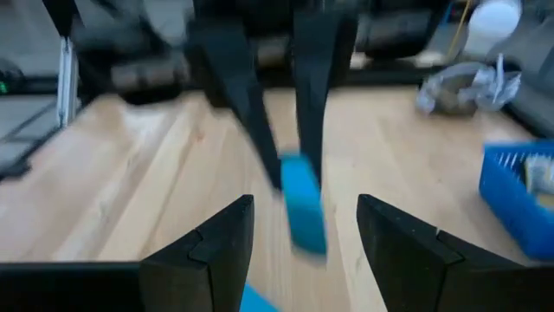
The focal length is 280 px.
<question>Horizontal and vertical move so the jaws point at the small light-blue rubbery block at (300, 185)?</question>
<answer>left 0.003 meters, then up 0.015 meters</answer>
